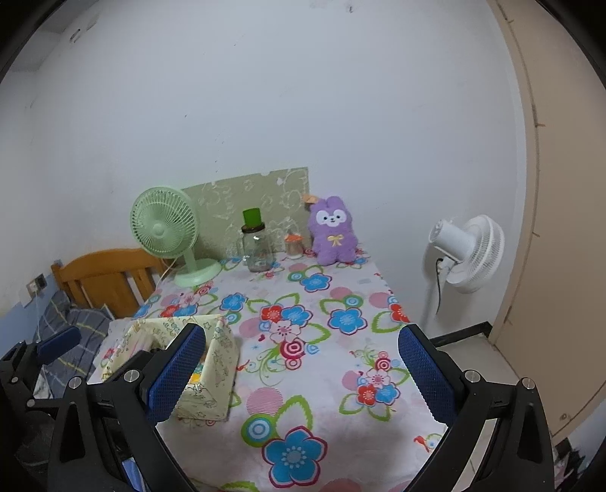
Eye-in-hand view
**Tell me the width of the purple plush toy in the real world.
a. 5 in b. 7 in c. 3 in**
a. 5 in

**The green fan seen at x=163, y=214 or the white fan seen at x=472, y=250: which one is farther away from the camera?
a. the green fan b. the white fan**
b. the white fan

